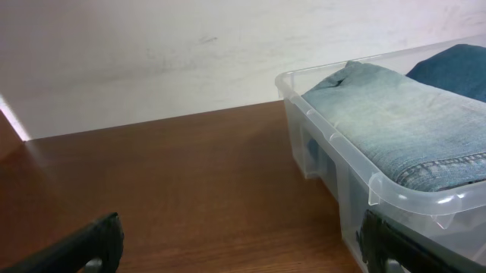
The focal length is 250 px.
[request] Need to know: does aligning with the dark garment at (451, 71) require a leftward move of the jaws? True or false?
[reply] false
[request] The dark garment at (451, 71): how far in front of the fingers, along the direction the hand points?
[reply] Something like 25.1 centimetres.
